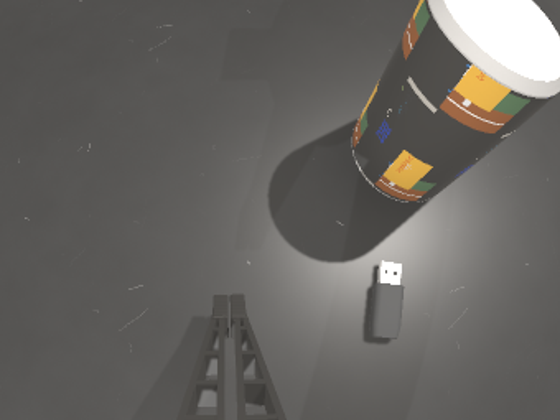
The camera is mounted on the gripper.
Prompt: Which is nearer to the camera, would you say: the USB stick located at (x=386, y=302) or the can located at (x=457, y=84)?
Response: can

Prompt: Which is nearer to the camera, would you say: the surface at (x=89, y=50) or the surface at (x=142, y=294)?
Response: surface at (x=142, y=294)

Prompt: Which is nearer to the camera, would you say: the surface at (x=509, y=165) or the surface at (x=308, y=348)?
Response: surface at (x=308, y=348)

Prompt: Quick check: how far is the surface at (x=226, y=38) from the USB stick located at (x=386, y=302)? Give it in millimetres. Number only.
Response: 195

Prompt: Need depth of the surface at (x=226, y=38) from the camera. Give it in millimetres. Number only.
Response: 258

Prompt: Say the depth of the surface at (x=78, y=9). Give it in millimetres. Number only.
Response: 258

